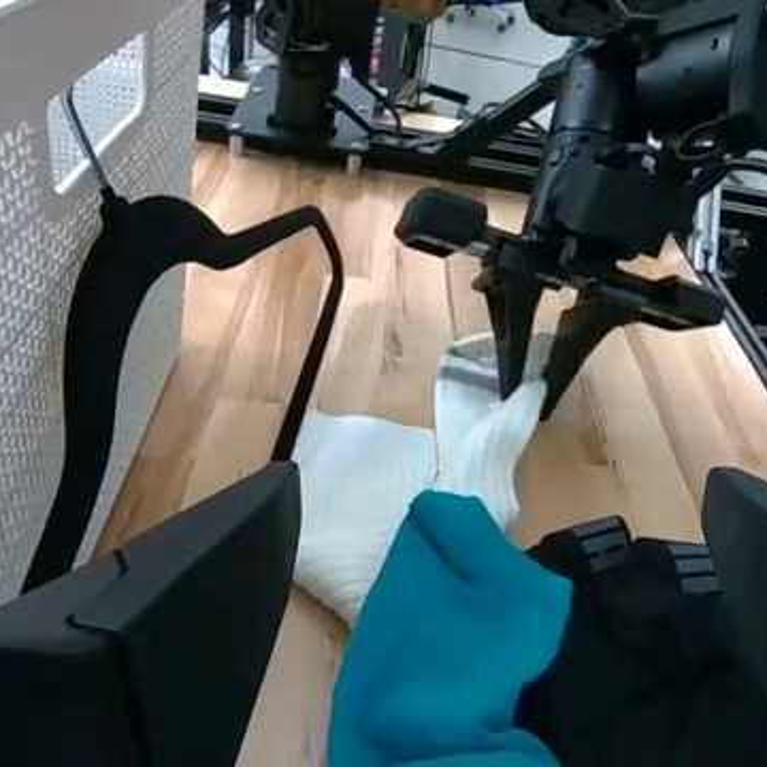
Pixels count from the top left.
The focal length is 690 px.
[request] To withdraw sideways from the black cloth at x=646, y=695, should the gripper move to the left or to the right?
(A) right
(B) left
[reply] (B) left
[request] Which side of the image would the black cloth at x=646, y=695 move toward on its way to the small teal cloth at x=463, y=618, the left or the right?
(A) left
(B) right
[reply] (A) left
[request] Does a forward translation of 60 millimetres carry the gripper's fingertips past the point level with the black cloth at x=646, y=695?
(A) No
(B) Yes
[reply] (A) No
